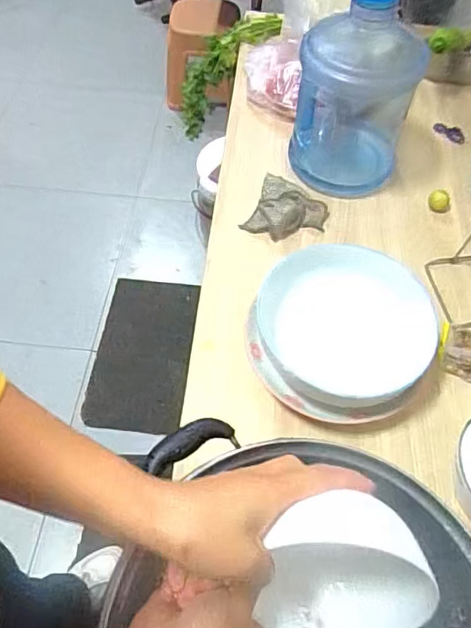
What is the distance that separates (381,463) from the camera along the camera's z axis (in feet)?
1.342

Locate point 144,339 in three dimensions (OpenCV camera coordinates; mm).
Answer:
(-250, 70, 1422)

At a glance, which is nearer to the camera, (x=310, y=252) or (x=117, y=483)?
(x=117, y=483)

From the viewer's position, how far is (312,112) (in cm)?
68.6

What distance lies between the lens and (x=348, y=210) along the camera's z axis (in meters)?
0.710

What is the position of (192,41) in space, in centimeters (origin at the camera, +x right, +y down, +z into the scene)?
(-14.8, -93.1, 172.9)

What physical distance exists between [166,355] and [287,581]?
1.052 m

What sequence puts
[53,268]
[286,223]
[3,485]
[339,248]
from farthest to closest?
[53,268] → [286,223] → [339,248] → [3,485]

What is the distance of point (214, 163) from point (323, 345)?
2.989ft

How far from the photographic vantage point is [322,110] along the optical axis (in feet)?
2.214

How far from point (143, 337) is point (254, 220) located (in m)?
0.818

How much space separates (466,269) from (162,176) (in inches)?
49.86

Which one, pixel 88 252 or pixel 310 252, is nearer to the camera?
pixel 310 252

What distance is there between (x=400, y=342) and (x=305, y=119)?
1.085 ft

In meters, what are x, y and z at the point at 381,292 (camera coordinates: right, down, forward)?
(0.163, -0.024, 0.579)

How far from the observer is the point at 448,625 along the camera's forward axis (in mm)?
398

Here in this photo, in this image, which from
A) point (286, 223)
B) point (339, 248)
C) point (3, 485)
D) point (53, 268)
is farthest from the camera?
point (53, 268)

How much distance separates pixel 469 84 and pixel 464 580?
801 mm

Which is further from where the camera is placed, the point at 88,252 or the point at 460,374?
the point at 88,252

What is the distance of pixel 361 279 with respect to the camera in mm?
579

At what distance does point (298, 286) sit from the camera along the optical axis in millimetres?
592

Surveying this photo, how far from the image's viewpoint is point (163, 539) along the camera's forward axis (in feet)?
0.917

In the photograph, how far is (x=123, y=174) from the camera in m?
1.735
